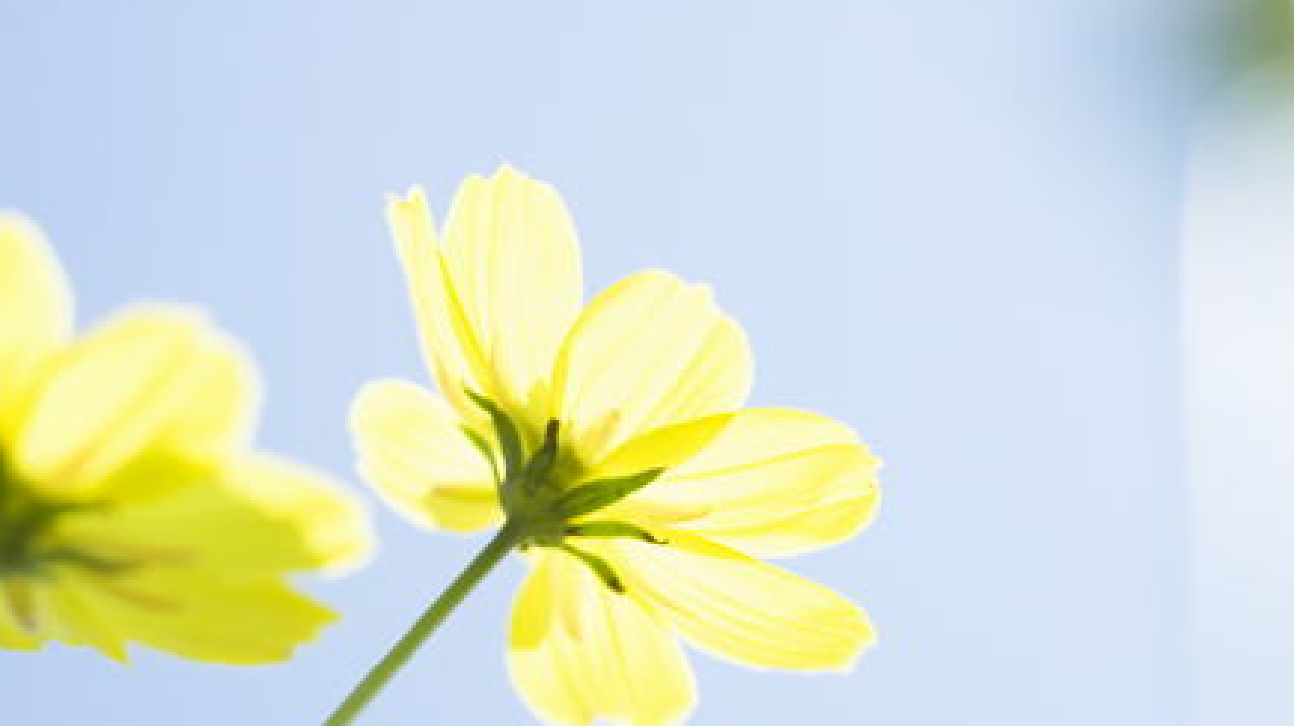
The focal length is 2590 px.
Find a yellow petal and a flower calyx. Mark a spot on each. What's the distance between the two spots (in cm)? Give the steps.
Yellow petal: pixel (224, 528), depth ≈ 22.0 cm
Flower calyx: pixel (557, 501), depth ≈ 27.3 cm
Offset across the image ≈ 3.0 cm
Depth offset = 27.3 - 22.0 = 5.3 cm
Straight-line distance = √(offset across the image² + depth offset²) = √(3.0² + 5.3²) = 6.1 cm
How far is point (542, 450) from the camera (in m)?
0.276
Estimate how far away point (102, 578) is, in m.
0.227
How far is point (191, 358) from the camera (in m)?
0.219
